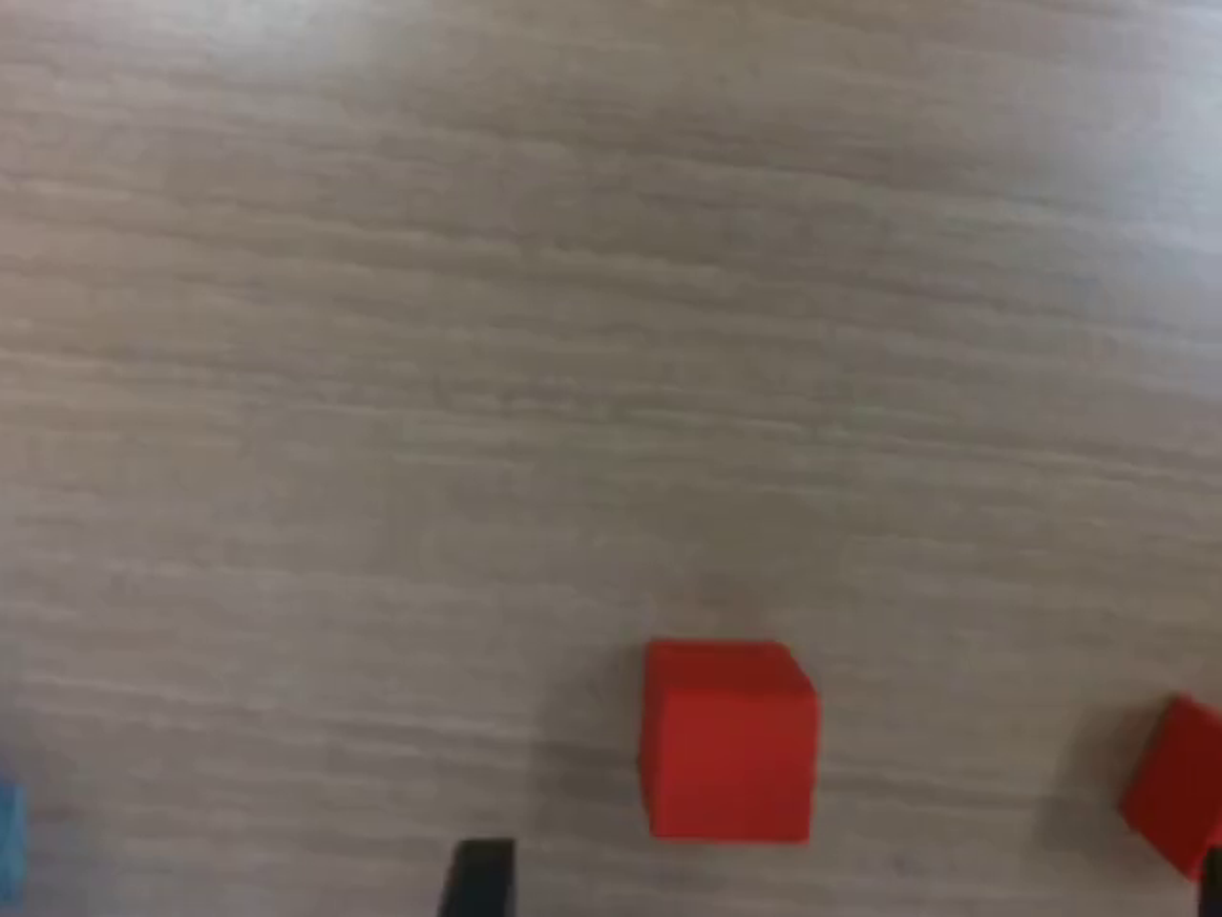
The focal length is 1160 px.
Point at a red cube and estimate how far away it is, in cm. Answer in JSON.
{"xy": [732, 707], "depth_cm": 18.5}
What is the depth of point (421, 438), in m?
0.201
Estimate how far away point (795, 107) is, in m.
0.196
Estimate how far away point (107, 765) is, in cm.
20.6
